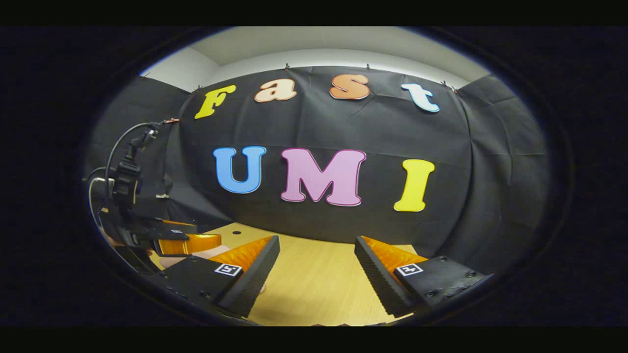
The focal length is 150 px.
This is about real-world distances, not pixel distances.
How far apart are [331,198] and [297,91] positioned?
0.614m

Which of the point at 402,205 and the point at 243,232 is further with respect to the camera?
the point at 243,232

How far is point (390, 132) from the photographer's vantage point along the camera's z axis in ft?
1.737

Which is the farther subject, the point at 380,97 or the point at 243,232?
the point at 243,232

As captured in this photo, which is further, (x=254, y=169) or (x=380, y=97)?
(x=254, y=169)

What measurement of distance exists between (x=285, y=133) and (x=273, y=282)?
718mm

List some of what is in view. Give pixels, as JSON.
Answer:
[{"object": "suitcase", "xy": [208, 254]}]

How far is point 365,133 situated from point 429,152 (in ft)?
1.102

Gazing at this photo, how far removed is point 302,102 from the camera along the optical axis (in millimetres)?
569

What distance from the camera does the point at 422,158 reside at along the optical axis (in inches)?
20.65

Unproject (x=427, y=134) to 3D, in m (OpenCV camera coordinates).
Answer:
(0.536, -0.289, 0.485)

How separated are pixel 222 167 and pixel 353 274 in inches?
34.42

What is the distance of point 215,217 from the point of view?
29.70 inches

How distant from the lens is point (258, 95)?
591 millimetres

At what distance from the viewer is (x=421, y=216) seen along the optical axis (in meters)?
0.600

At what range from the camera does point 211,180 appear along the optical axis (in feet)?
2.204

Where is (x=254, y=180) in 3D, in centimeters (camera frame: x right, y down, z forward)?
(-30.7, -4.5, 71.9)

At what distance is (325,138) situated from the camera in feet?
1.939
